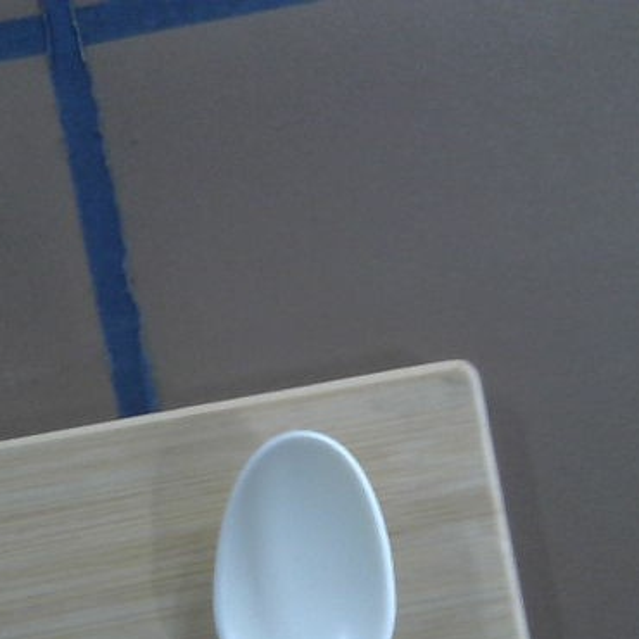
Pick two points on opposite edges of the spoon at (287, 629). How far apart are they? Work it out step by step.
Actual size ≈ 3.4 cm
Edges: (216, 629), (394, 629)
Size in the image = 394 − 216 = 178 px
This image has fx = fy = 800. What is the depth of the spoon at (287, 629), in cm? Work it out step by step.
Distance from the camera = focal length × actual size ÷ size in the image = 800 × 3.4 ÷ 178 = 15.3 cm
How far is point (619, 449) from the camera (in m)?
0.19
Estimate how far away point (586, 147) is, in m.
0.20
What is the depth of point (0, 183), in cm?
19.3
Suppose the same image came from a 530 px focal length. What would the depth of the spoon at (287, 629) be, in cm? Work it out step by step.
Distance from the camera = focal length × actual size ÷ size in the image = 530 × 3.4 ÷ 178 = 10.1 cm
